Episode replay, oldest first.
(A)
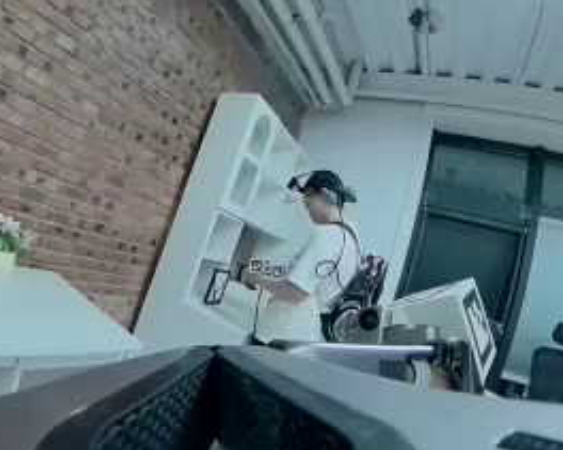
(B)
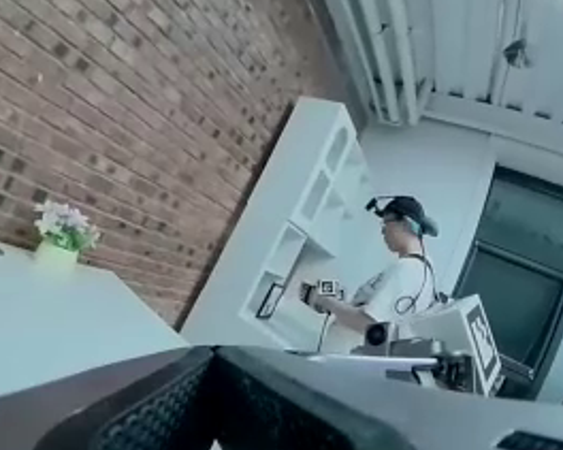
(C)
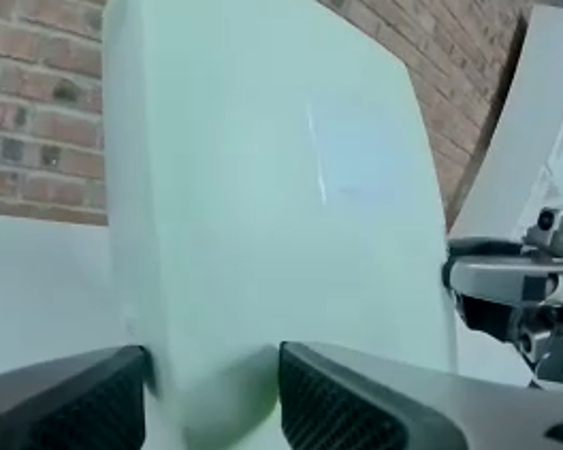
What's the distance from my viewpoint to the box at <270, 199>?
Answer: The range from the camera to the box at <270, 199> is 0.13 meters.
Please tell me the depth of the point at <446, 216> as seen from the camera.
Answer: The point at <446, 216> lies at roughly 1.46 meters from the camera.
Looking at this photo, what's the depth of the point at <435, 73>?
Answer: The range from the camera to the point at <435, 73> is 0.95 meters.
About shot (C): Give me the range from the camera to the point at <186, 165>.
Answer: The depth at the point at <186, 165> is 0.11 meters.
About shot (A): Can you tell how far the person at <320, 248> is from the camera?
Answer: The person at <320, 248> appears at a camera distance of 1.40 meters.
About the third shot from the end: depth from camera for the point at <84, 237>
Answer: The point at <84, 237> has a depth from the camera of 1.27 meters.
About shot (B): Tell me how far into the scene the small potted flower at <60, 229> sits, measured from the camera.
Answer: Along the camera's viewing axis, the small potted flower at <60, 229> is 0.76 meters out.
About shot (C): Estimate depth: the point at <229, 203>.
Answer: By my estimate, the point at <229, 203> is 0.12 meters from the camera.
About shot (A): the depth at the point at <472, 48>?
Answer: The point at <472, 48> appears at a camera distance of 2.16 meters.
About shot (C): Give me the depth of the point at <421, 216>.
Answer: The distance between the lens and the point at <421, 216> is 0.21 meters.
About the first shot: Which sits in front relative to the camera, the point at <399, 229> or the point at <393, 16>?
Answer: The point at <399, 229> and the point at <393, 16> differ in depth, and the closer of them is the point at <393, 16>.
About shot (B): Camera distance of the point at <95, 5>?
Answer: In camera coordinates, the point at <95, 5> has a depth of 0.71 meters.
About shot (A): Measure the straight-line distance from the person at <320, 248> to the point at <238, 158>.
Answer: The real-world distance between the person at <320, 248> and the point at <238, 158> is approximately 0.65 meters.
